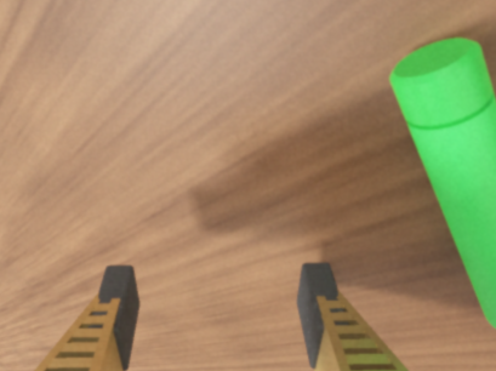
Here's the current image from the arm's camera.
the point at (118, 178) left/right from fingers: left 0.034 metres
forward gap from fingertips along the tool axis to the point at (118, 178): 0.032 metres
